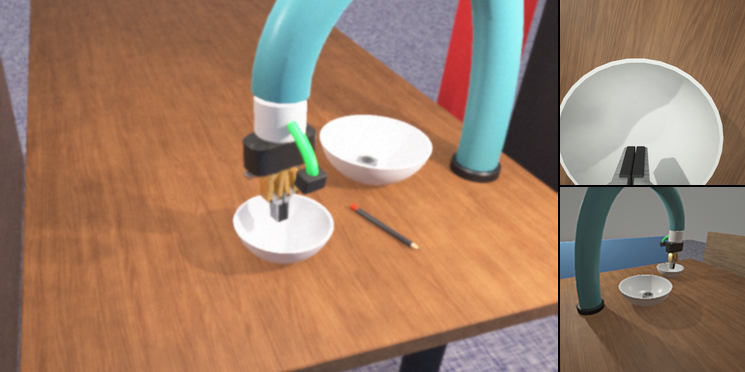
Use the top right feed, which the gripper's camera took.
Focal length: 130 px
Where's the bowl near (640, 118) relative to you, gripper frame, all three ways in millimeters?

right: 1 mm, then up: 19 mm, then forward: 41 mm

